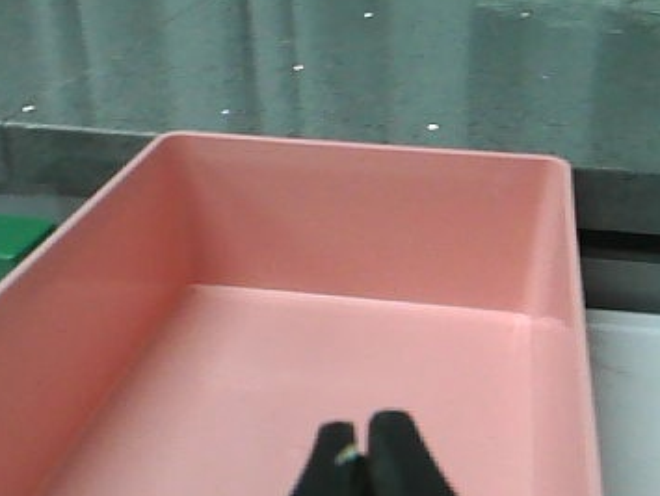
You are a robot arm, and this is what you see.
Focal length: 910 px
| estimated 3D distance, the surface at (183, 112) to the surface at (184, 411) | 22.0 cm |
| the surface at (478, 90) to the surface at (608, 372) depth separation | 15.4 cm |
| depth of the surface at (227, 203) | 55.2 cm |
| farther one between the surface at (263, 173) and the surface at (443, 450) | the surface at (263, 173) |
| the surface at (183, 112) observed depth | 60.1 cm |
